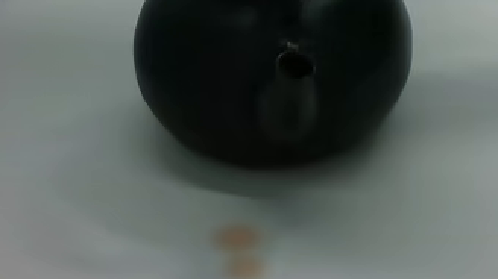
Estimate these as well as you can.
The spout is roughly one inch across.
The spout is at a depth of fifteen inches.
